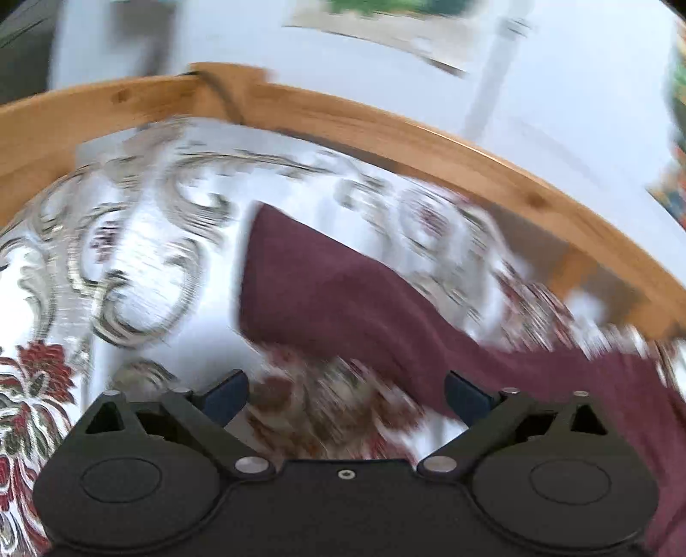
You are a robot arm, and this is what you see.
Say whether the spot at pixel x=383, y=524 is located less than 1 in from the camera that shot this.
no

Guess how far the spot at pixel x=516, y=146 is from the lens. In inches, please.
About 14.3 in.

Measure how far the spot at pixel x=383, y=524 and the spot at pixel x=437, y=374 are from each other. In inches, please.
Straight line: 8.2 in.

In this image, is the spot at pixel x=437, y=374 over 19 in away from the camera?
no

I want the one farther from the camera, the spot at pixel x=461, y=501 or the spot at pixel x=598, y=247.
The spot at pixel x=598, y=247 lies farther out.

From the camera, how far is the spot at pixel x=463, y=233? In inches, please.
I'd estimate 12.9 in.

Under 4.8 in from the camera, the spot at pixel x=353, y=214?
no

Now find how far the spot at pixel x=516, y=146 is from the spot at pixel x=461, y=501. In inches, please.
Around 17.7 in.

